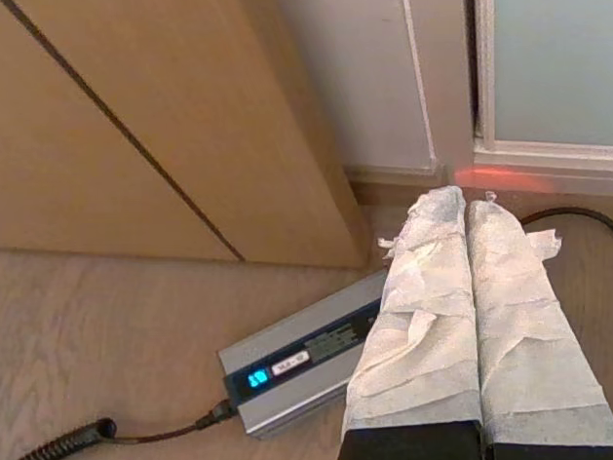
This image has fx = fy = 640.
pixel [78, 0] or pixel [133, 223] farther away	pixel [133, 223]
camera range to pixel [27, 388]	87 cm
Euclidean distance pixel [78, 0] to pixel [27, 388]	60 cm
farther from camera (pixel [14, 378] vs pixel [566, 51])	pixel [14, 378]
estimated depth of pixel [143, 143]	60 cm
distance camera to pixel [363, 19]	58 cm
